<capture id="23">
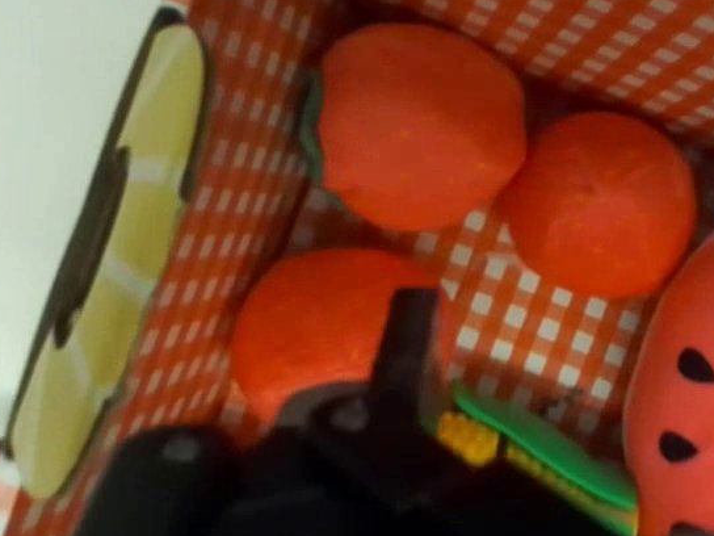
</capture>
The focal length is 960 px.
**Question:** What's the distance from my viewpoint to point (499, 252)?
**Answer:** About 0.269 m

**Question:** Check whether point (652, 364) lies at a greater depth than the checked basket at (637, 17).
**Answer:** Yes

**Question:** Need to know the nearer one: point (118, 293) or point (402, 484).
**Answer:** Point (402, 484)

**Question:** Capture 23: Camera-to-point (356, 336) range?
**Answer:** About 0.235 m

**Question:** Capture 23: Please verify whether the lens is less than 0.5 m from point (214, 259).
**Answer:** Yes

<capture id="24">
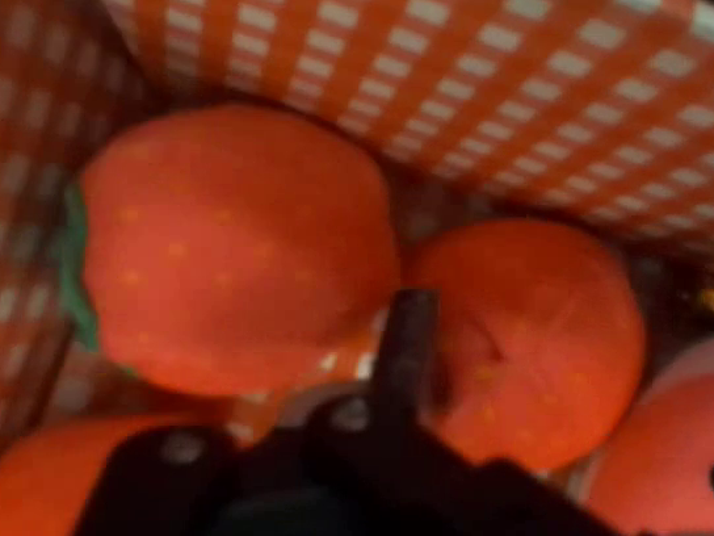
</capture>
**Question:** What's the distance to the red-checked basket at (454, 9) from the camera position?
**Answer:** About 0.132 m

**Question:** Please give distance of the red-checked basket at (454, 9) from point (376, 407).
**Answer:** About 0.055 m

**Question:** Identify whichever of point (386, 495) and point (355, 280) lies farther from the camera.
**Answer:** Point (355, 280)

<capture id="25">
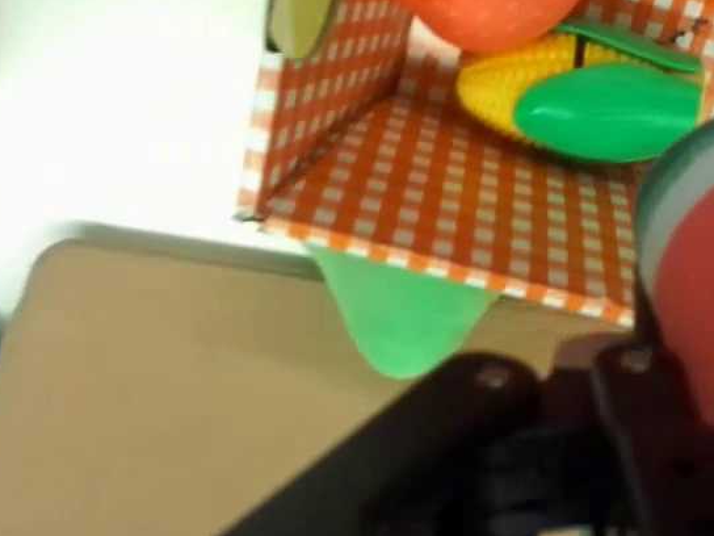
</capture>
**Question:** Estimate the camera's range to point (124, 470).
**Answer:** About 0.321 m

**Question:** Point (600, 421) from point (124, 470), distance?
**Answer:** About 0.237 m

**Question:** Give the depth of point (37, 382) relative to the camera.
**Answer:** About 0.335 m

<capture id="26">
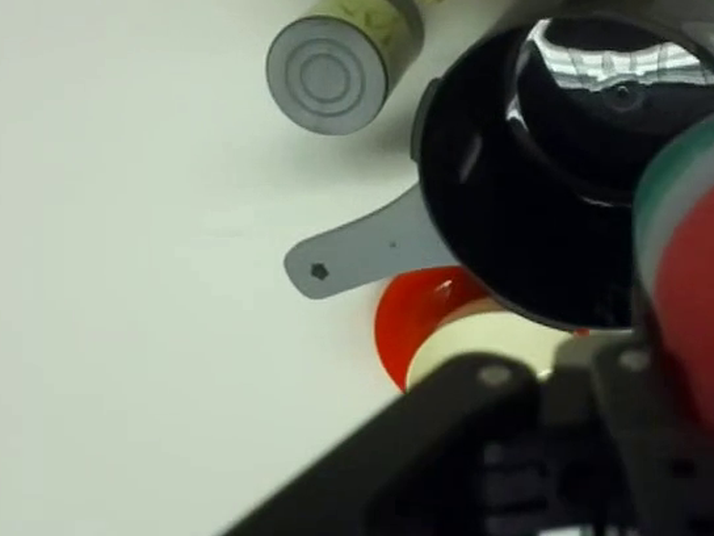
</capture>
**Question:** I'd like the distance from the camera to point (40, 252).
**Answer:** About 0.493 m

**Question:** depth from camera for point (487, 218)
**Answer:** About 0.350 m

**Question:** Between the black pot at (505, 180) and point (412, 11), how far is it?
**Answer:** About 0.076 m

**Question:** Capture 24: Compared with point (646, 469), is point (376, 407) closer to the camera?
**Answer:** Yes

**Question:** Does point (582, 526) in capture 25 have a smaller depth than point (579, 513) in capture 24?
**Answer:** No

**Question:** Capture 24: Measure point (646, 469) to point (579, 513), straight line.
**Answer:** About 0.087 m

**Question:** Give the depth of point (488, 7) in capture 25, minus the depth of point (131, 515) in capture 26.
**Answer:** -0.304 m

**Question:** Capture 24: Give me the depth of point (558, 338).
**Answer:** About 0.173 m

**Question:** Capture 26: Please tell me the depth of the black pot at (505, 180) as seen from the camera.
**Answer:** About 0.365 m

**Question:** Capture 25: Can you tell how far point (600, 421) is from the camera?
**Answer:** About 0.111 m

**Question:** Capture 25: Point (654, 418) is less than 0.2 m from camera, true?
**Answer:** Yes

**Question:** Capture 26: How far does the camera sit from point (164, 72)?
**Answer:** About 0.426 m

